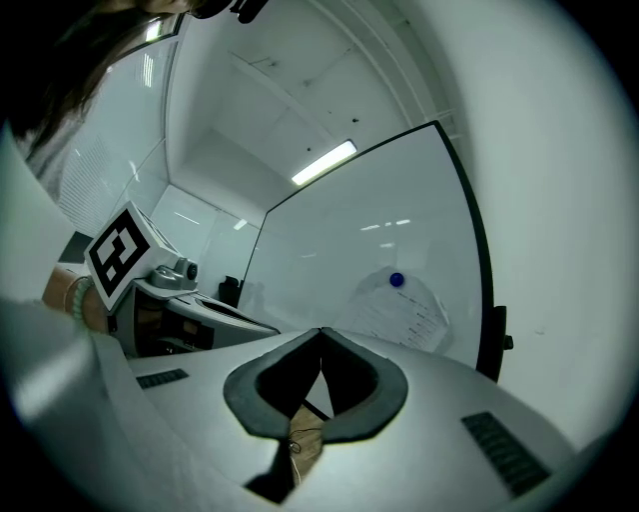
Prompt: Which is nearer in depth, the surface at (387, 119) or the paper at (399, 314)?
Response: the paper at (399, 314)

Prompt: Along the viewing direction, how far away is the surface at (437, 135), in cm? A rough figure will do.
Response: 32 cm

Prompt: Please tell me the depth of the surface at (324, 125) as seen from the camera. Answer in cm. A rough figure will do.
Response: 173 cm

Prompt: How far would I have to move to get from the surface at (387, 119) to the paper at (399, 314) in a straight line, in cm? A rough figure will do.
Response: 232 cm

